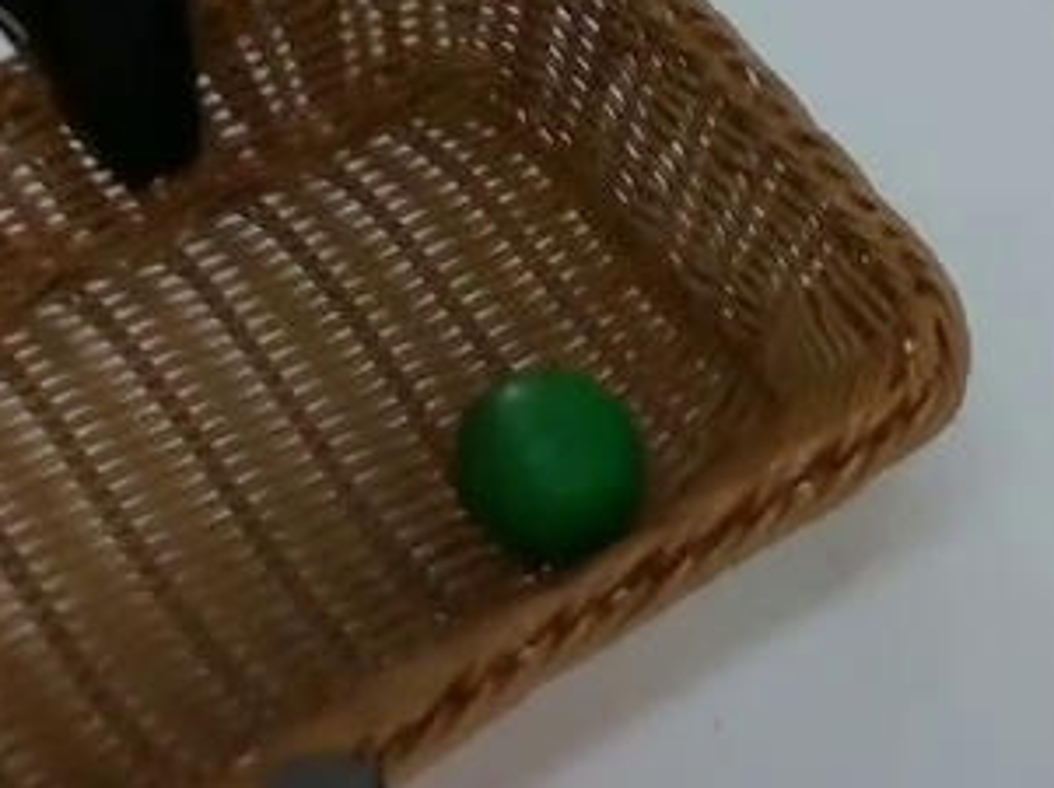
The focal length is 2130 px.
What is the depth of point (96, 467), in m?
0.565
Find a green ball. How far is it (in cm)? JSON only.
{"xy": [548, 471], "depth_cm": 53.6}
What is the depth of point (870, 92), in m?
0.714
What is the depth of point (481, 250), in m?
0.612
